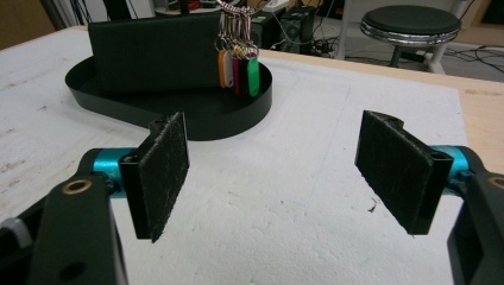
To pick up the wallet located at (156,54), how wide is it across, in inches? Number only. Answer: 3.6
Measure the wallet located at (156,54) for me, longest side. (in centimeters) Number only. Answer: 16.2
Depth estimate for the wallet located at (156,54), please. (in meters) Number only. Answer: 0.335
